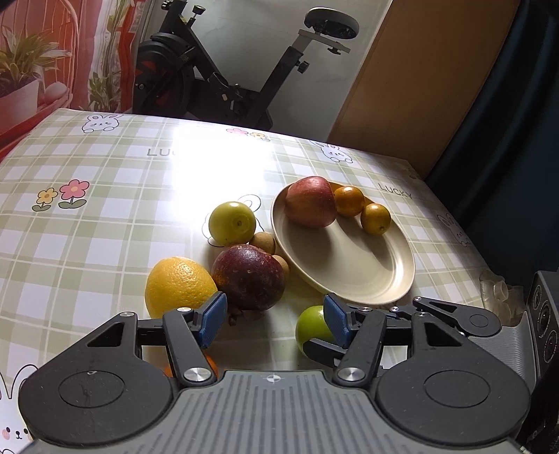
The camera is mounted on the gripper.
Q1. Tell me if the spot at x=124, y=228 is nearer to the camera than 20 in. Yes or no?
A1. Yes.

Q2. Tell me if the spot at x=212, y=134 is nearer to the camera than 21 in. Yes or no?
A2. Yes.

Q3. Tell me if the spot at x=228, y=54 is nearer to the camera than 80 in. Yes or no?
A3. Yes.

Q4. Tell me if the spot at x=166, y=57 is nearer to the camera than 20 in. Yes or no?
A4. No.

Q5. Tell me if the spot at x=56, y=182 is nearer to the camera than 20 in. Yes or no?
A5. Yes.

